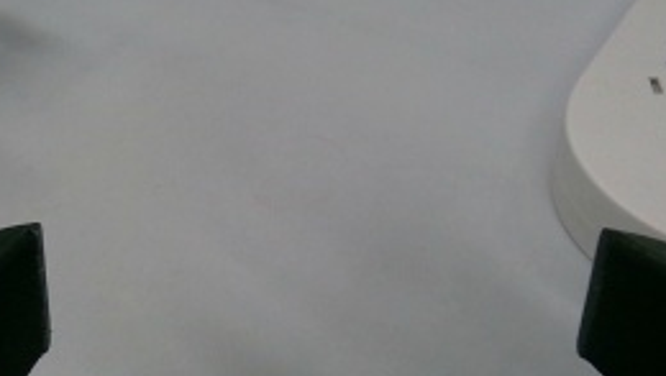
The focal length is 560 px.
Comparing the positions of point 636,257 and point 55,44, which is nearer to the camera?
point 636,257

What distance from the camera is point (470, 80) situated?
245 millimetres

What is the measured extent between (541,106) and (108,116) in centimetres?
19.9

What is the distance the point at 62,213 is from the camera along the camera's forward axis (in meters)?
0.232

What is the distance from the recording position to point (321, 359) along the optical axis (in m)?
0.173

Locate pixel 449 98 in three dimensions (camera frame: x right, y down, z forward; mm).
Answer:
(47, -37, 240)

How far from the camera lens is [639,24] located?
0.205 meters

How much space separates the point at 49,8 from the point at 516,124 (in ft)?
1.036

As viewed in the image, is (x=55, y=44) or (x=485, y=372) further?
(x=55, y=44)

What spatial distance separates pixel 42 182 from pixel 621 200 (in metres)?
0.231

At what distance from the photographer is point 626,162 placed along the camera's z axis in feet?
0.549

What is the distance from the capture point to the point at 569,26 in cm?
25.7

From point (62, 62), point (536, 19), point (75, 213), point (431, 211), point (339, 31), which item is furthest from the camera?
point (62, 62)

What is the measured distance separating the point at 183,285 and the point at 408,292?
80 mm

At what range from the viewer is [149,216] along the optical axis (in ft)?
0.734

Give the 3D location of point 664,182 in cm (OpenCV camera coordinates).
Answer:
(8.7, -0.1, 16.1)

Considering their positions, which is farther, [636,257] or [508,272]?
[508,272]

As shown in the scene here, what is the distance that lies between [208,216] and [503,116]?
122mm

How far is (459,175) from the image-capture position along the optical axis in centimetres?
21.2

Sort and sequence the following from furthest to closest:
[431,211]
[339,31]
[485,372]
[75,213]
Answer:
[339,31], [75,213], [431,211], [485,372]

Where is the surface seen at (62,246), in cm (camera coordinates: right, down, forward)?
(-11.3, 2.5, 22.0)

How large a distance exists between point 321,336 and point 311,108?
4.33 inches

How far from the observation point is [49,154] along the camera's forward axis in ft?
0.854
